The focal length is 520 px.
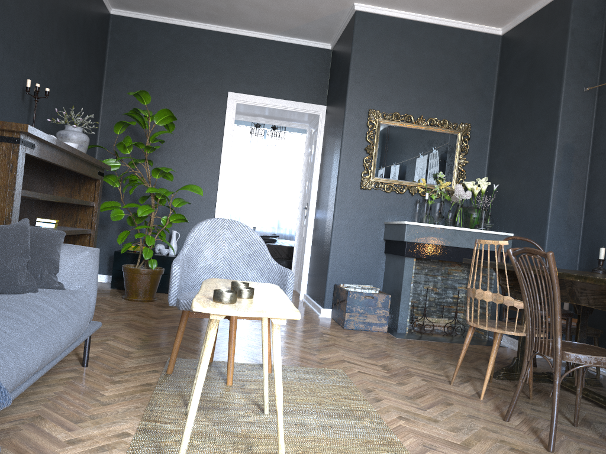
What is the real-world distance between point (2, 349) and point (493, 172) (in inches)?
182

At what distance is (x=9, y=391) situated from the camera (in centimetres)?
143

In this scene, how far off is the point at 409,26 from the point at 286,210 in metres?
5.89

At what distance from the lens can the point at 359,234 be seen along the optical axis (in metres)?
5.06

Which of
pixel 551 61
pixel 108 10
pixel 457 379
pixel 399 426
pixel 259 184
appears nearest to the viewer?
pixel 399 426

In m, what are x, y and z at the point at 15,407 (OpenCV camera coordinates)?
(-1.09, 0.65, 1.99)

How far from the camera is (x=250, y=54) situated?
5998 mm

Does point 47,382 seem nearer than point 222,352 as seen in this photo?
Yes

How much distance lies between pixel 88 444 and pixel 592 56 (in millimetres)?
4413

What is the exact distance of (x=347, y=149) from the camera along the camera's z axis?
5.02m

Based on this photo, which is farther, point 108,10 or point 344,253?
point 108,10

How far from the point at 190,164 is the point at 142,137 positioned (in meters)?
0.60

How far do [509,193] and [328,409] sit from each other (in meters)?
3.22

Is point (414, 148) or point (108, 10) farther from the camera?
point (108, 10)

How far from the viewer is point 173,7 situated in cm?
554

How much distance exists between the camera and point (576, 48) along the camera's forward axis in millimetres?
4153

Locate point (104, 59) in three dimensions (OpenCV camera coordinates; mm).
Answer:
(-2168, -1924, 5731)

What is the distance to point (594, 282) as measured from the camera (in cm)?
221

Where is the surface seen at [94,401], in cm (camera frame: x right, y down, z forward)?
(-85, 68, 214)

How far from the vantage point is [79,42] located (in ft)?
15.8

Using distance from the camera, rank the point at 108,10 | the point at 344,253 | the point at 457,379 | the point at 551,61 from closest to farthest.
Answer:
1. the point at 457,379
2. the point at 551,61
3. the point at 344,253
4. the point at 108,10

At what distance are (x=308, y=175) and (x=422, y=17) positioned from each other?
2570 mm

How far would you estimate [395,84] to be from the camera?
508 cm
